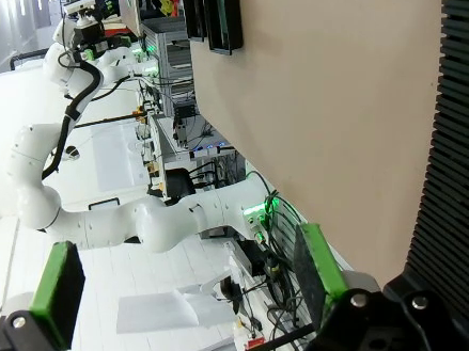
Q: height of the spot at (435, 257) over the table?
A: 1.8 centimeters.
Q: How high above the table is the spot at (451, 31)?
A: 2.0 centimeters.
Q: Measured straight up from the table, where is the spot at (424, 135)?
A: 0.0 centimeters.
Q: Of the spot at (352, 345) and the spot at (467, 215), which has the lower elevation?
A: The spot at (467, 215).
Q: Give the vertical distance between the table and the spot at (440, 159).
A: 1.9 centimeters.
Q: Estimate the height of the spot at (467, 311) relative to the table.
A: 1.8 centimeters.
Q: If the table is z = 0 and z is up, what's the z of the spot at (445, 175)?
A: 1.8 centimeters.
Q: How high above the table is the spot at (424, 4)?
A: 0.0 centimeters.
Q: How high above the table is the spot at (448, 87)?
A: 2.0 centimeters.
